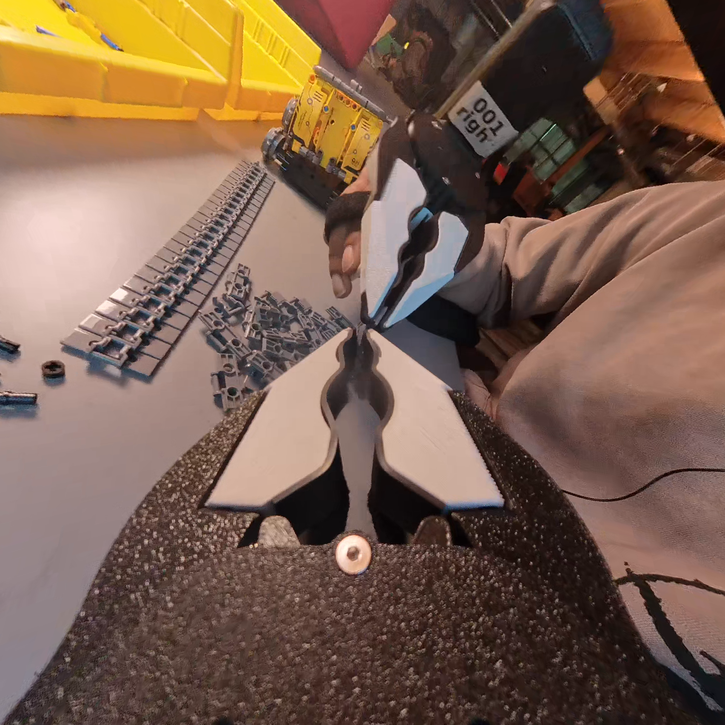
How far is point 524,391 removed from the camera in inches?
11.94

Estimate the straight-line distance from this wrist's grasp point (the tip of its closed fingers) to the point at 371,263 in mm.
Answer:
36

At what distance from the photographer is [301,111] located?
32.2 centimetres

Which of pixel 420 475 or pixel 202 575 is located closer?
pixel 202 575

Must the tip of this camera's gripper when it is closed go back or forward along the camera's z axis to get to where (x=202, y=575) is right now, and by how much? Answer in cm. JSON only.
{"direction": "back", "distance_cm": 10.3}

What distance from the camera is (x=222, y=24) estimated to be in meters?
0.278

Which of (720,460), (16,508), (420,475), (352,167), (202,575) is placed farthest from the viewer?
(352,167)

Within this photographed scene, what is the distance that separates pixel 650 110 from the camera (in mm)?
4596

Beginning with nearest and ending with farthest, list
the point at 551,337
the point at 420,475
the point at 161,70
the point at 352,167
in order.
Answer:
the point at 420,475 < the point at 161,70 < the point at 551,337 < the point at 352,167

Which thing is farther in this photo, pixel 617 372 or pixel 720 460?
pixel 617 372

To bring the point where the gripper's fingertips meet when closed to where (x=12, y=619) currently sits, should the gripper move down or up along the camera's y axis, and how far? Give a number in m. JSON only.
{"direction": "down", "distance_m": 0.094}

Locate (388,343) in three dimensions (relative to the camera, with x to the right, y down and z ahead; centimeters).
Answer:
(1.0, -0.7, 12.0)

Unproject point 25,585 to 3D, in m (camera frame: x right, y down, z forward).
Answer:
(-0.110, 0.073, 0.100)

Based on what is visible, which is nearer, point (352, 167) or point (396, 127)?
point (396, 127)

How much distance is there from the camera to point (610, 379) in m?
0.244

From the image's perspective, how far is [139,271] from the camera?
0.186m

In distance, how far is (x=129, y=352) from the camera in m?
0.155

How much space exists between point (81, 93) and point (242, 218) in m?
0.117

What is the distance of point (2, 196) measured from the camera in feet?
0.535

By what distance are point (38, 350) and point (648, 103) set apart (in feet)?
24.362

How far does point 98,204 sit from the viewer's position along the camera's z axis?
0.196 meters

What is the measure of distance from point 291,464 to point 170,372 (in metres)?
0.129

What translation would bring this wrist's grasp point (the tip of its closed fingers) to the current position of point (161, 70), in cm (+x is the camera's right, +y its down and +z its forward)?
(-15.5, -21.2, 8.2)

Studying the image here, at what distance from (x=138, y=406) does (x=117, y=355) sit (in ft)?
0.094

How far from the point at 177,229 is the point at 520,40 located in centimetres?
23.6

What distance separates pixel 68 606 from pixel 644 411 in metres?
0.323

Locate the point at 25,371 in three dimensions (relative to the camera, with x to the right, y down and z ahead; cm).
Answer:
(-14.4, 0.4, 13.0)
